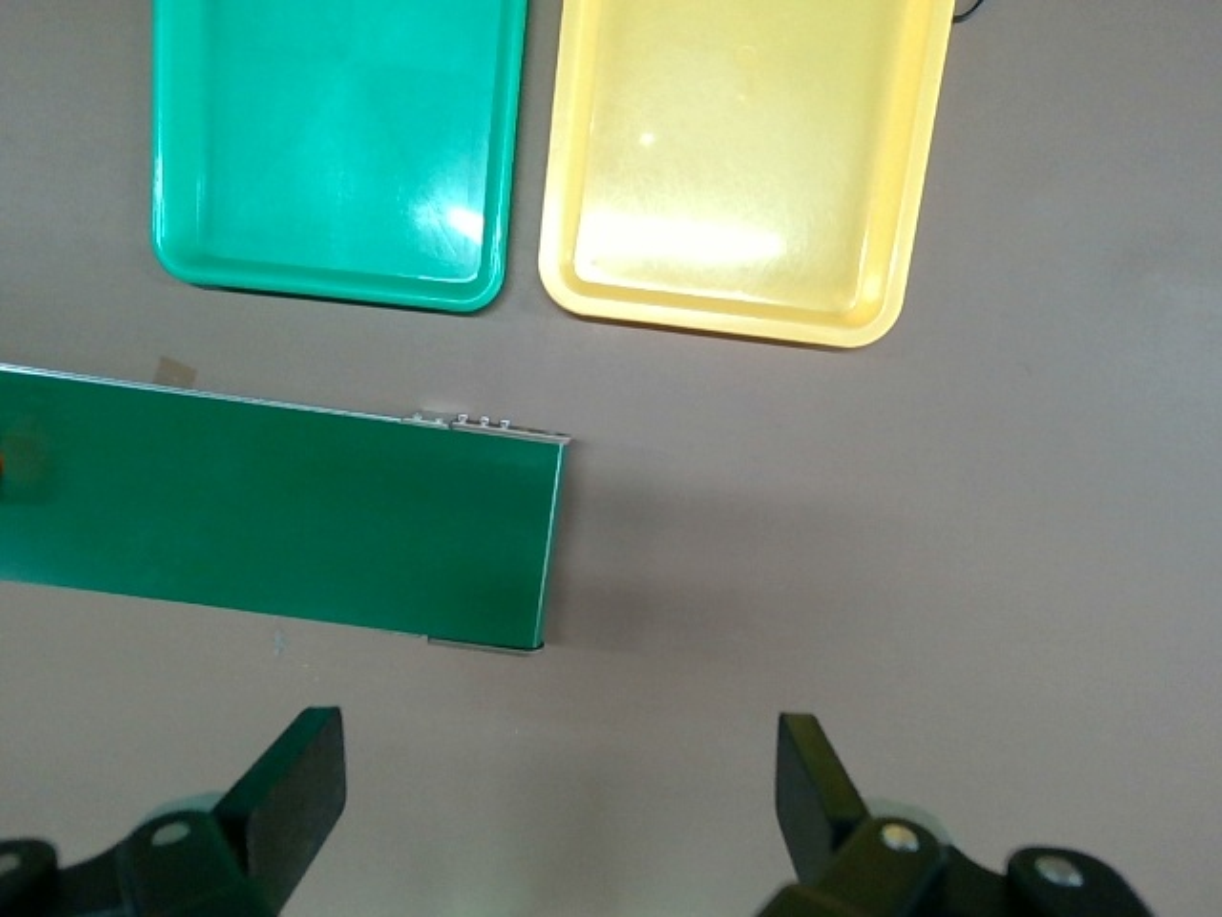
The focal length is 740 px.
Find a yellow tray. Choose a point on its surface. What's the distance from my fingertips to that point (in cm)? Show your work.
Where the fingertips would meet: pixel (567, 730), depth ~ 16.4 cm
Yellow tray: pixel (736, 170), depth ~ 54.0 cm
Ahead = object depth - fingertip depth = 54.0 - 16.4 = 37.6 cm
Right of the fingertips ~ 9.9 cm
Down from the fingertips ~ -27.3 cm
Straight-line distance = sqrt(ahead**2 + right**2 + down**2) = sqrt(37.6**2 + 9.9**2 + (-27.3)**2) = 47.5 cm
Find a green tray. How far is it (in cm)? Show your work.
Pixel: (333, 134)
Opposite edges: (153, 152), (512, 155)
Apparent size = sqrt((512 - 153)**2 + (155 - 152)**2) = 359 px
Actual size ~ 25.2 cm
Depth = focal length * actual size / apparent size = 740 * 25.2 / 359 = 51.9 cm
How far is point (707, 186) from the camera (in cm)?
54.2
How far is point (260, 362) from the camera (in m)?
0.561
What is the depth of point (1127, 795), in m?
0.624
